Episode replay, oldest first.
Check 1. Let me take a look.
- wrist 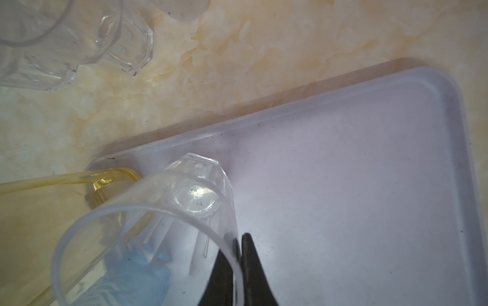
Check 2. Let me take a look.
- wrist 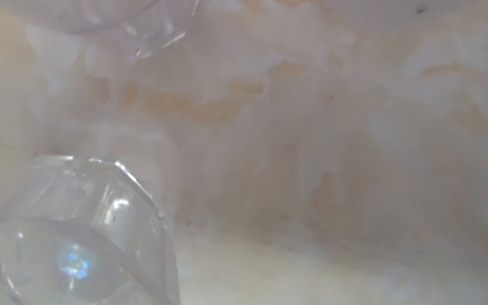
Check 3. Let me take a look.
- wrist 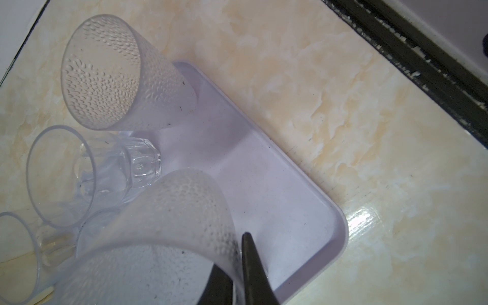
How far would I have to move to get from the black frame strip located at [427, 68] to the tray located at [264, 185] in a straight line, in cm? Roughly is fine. 20 cm.
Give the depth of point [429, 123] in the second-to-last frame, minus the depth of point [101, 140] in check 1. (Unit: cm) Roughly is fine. -3 cm.
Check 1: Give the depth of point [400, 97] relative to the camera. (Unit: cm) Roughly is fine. 16 cm.
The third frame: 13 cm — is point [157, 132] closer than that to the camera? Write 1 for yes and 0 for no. 0
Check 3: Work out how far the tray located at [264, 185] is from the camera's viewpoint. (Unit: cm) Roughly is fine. 19 cm.
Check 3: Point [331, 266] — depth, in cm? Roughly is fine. 18 cm.
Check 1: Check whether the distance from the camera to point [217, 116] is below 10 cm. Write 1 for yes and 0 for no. 0
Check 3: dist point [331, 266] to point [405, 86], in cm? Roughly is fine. 18 cm.
